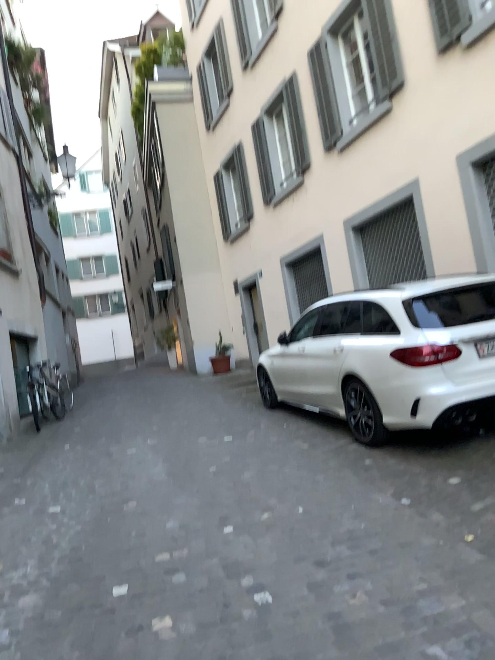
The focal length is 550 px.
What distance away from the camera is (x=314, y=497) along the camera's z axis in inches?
159

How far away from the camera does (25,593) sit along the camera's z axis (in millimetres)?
3049

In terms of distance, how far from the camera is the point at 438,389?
14.0 feet

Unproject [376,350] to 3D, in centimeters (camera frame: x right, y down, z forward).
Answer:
(114, 24, 483)

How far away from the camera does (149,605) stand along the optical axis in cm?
274

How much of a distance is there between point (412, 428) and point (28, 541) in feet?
9.91

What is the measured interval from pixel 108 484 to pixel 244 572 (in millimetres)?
2366

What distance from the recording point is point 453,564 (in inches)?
110

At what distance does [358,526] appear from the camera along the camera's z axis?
3.43 metres

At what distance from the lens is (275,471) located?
4.79 m

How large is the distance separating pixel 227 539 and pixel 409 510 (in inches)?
47.1

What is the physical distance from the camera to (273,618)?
2480 millimetres

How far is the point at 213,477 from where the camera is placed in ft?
15.9

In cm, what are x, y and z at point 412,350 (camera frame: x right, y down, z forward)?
(135, 23, 446)

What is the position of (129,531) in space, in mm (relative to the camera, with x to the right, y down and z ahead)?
(-809, 1434, 3787)

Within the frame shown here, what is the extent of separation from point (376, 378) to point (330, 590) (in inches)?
91.5
